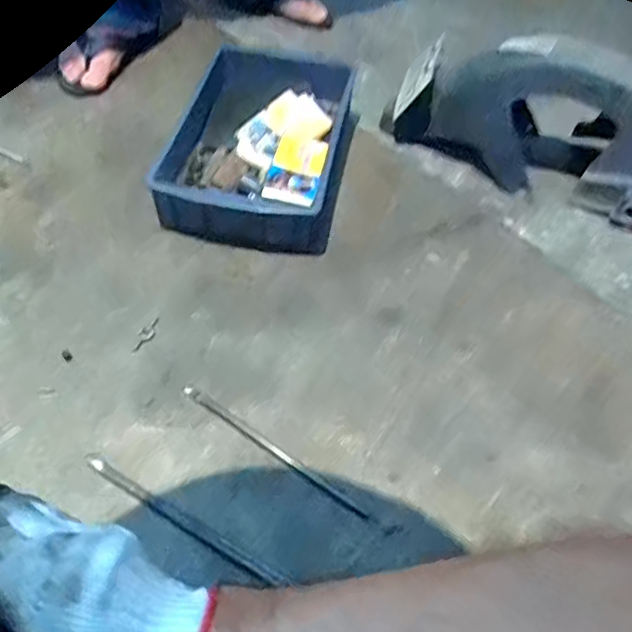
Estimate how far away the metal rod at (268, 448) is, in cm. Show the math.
Edges: (184, 386), (369, 518)
Physical size: about 24.6 cm
Size in pixels = sqrt((369 - 184)^2 + (518 - 386)^2) = 227 px
Focal length: about 590 px
Distance from the camera = focal length * physical size / size in pixels = 590 * 24.6 / 227 = 63.9 cm
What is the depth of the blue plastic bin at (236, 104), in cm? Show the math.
Edges: (276, 54), (229, 245)
Physical size: about 29.9 cm
Size in pixels = sqrt((276 - 229)^2 + (245 - 54)^2) = 197 px
Distance from the camera = focal length * physical size / size in pixels = 590 * 29.9 / 197 = 89.5 cm
